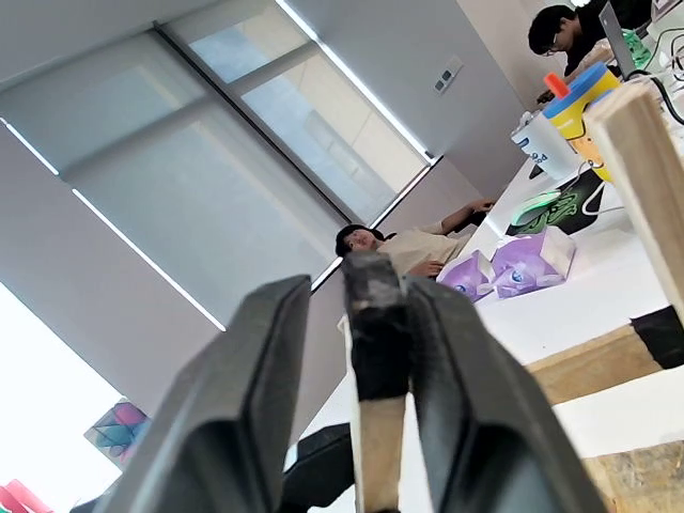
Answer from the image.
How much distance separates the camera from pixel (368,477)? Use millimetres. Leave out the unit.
102

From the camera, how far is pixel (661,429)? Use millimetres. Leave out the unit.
243

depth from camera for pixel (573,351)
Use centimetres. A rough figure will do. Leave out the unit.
18

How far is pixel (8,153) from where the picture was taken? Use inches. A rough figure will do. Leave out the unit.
59

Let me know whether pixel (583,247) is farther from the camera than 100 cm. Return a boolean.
false

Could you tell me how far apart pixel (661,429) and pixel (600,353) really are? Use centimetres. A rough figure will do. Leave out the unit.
16

